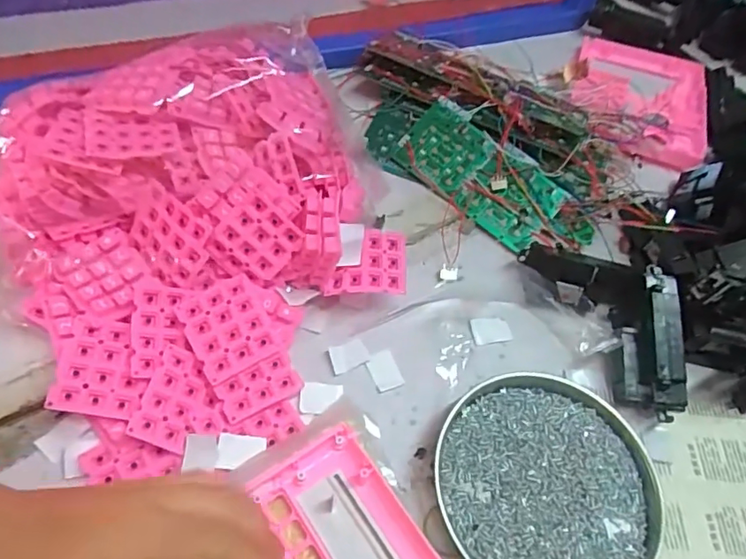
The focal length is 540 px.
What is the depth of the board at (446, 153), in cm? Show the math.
Endpoints: (419, 117), (475, 175)
Physical span ≈ 7.1 cm
Apparent span = √((475 - 419)² + (175 - 117)²) = 81 px
Depth = focal length × physical span / apparent span = 540 × 7.1 / 81 = 47.3 cm
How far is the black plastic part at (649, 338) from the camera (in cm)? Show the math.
Endpoints: (653, 265), (659, 421)
Physical span ≈ 10.8 cm
Apparent span = √((659 - 653)² + (421 - 265)²) = 156 px
Depth = focal length × physical span / apparent span = 540 × 10.8 / 156 = 37.4 cm
